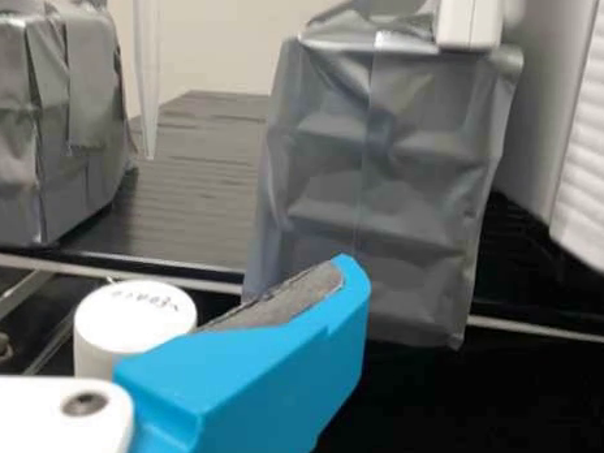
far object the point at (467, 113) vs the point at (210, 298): point at (210, 298)
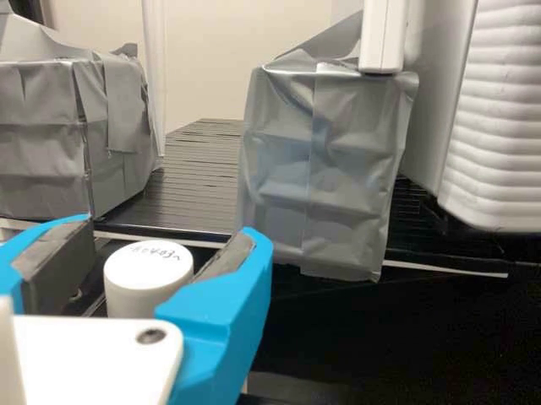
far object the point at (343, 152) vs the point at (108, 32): point at (108, 32)
